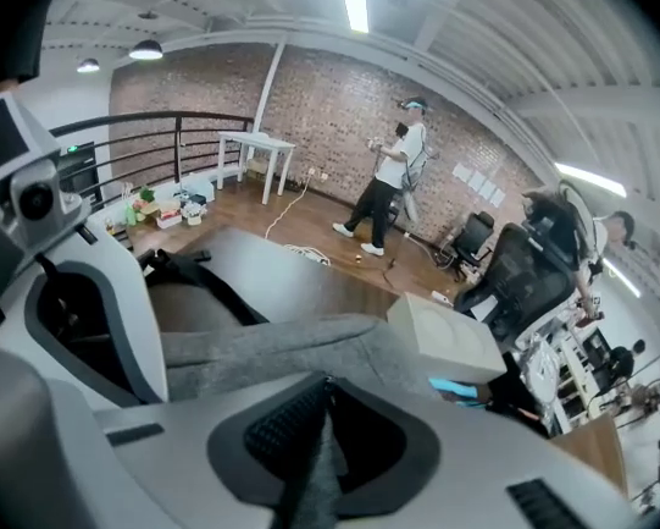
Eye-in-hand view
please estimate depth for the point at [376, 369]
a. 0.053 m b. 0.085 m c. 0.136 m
c. 0.136 m
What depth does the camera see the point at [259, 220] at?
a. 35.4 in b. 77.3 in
b. 77.3 in
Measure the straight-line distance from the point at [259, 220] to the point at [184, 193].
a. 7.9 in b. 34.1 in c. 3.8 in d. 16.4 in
b. 34.1 in
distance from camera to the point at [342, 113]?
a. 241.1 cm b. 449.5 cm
a. 241.1 cm
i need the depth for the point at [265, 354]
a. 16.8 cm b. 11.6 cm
b. 11.6 cm
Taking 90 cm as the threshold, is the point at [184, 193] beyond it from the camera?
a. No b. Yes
b. Yes
